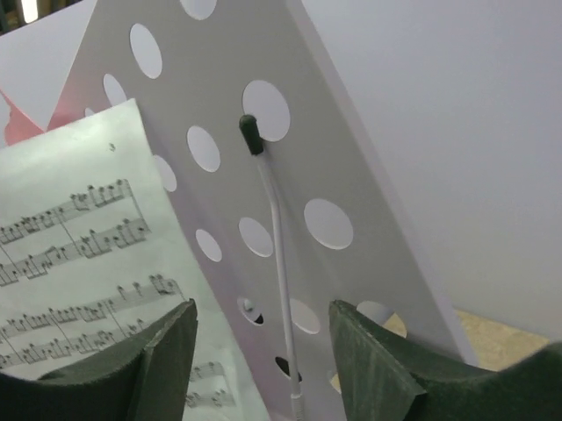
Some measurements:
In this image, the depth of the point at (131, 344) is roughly 94 mm.
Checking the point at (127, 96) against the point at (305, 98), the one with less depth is the point at (305, 98).
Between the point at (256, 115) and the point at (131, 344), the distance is 77 mm.
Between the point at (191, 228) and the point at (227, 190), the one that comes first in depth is the point at (227, 190).
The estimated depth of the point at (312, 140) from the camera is 113 mm.
